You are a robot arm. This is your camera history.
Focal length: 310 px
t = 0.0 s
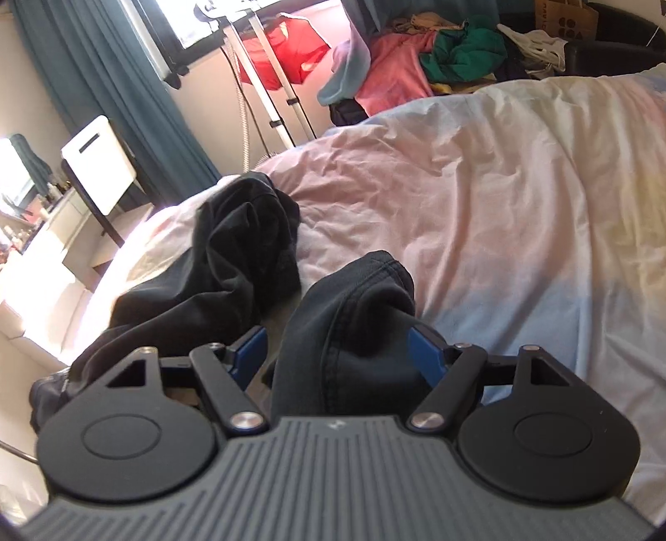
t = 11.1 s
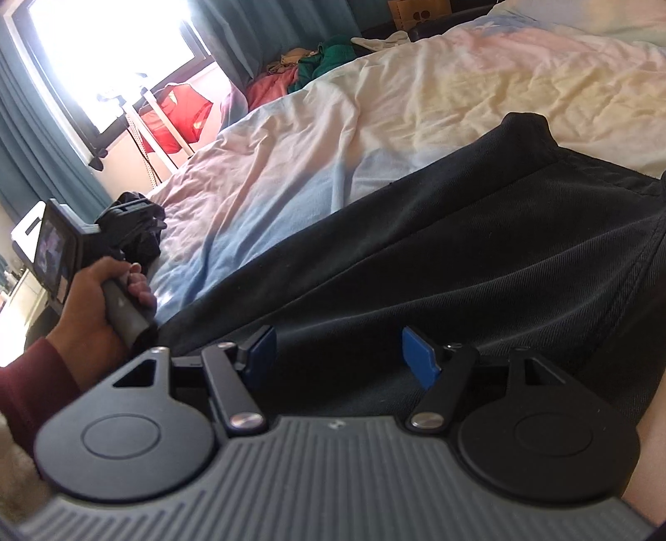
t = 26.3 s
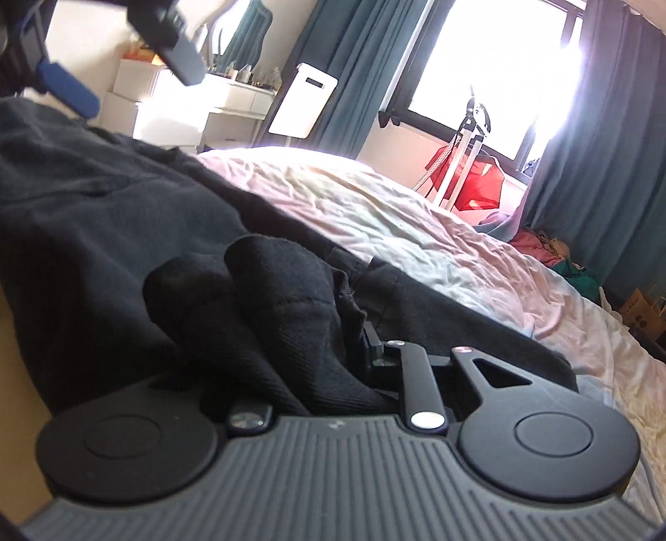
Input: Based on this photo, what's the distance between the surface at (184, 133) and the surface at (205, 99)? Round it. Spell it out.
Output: seven inches
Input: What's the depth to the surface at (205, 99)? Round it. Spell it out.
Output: forty-six inches
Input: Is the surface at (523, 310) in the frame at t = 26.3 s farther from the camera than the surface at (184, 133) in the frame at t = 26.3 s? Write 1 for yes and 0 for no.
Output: 0
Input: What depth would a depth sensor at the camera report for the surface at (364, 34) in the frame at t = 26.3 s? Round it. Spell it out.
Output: sixty-six inches
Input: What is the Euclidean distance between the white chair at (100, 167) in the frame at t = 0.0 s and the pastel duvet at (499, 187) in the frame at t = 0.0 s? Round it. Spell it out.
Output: fifty-seven inches
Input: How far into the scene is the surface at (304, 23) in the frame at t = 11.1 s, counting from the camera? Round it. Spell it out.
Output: forty-eight inches
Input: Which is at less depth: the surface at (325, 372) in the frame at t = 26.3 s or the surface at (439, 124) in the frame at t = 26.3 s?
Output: the surface at (325, 372) in the frame at t = 26.3 s
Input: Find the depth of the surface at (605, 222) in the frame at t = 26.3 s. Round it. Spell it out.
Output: forty-eight inches
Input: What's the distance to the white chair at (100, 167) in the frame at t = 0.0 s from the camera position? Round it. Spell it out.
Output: forty inches
